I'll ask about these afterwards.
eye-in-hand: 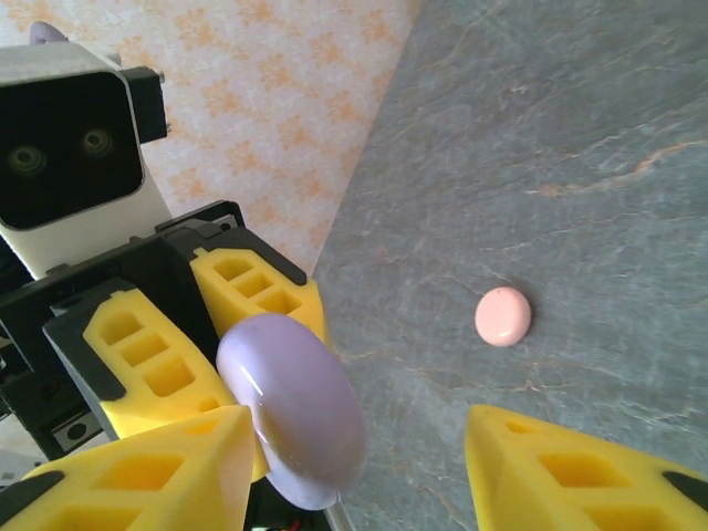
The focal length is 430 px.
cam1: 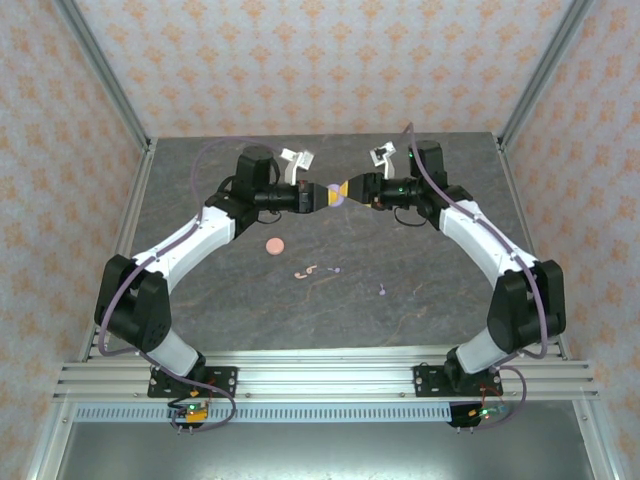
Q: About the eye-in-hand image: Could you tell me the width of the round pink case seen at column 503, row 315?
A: 0.048 meters
